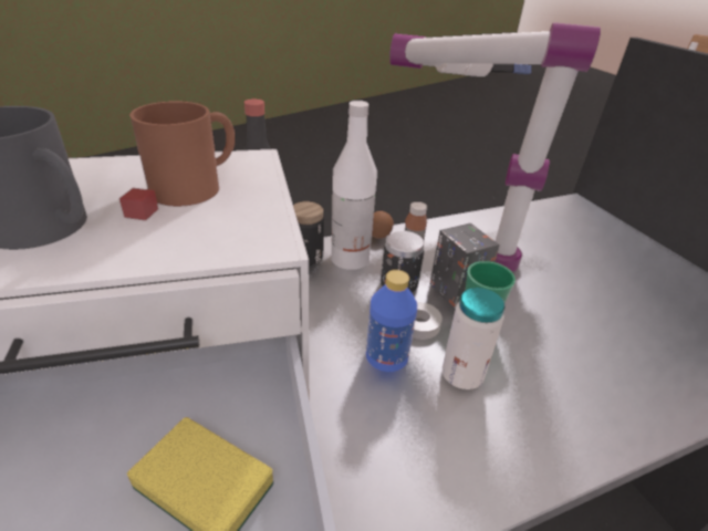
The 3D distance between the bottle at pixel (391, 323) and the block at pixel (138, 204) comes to 34.1 cm.
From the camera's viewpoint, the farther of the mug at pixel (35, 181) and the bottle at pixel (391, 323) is the bottle.
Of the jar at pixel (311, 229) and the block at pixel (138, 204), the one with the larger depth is the jar.
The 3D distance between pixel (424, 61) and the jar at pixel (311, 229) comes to 37.1 cm.
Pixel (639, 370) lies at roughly 70.6 cm from the camera.
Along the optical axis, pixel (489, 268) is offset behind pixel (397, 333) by 10.5 cm.
